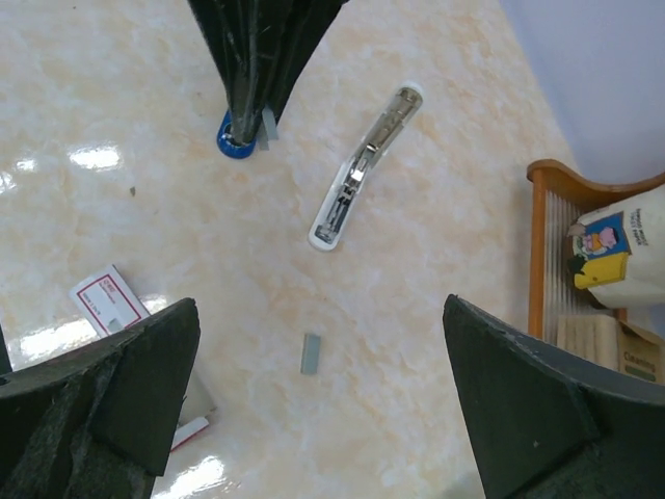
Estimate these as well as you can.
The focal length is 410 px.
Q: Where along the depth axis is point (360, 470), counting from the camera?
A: 0.361 m from the camera.
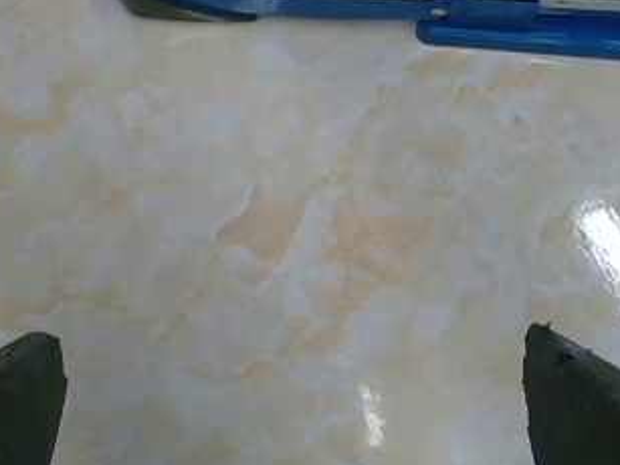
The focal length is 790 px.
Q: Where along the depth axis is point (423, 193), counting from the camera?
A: 0.343 m from the camera.
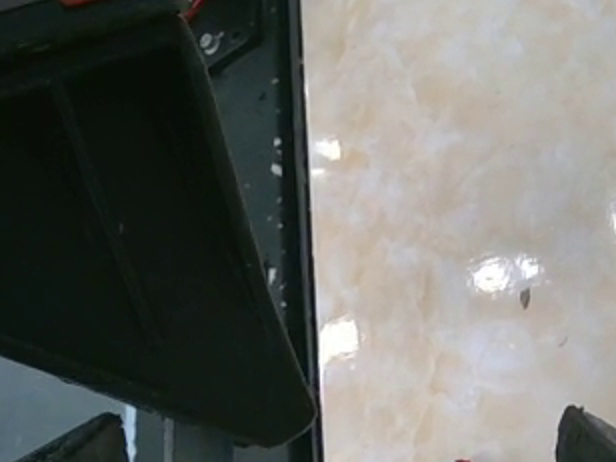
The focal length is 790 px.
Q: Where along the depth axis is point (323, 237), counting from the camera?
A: 0.411 m from the camera.
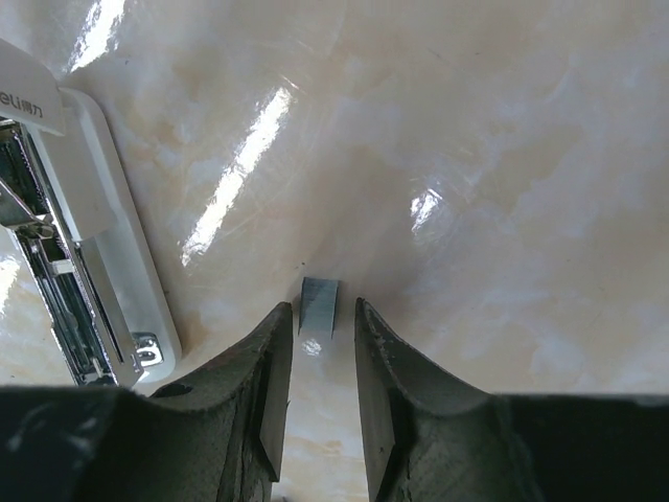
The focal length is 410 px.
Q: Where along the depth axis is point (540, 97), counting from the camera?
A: 0.123 m from the camera.
